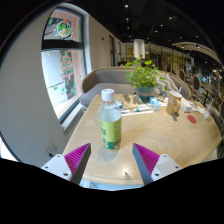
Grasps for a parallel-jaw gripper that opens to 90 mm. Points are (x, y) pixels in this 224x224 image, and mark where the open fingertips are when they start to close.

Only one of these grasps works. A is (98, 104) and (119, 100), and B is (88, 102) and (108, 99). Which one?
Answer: A

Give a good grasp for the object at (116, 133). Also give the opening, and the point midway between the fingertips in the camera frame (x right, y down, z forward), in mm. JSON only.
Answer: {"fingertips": [[97, 101], [119, 104]], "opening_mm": 62, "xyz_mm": [-12, -21, 221]}

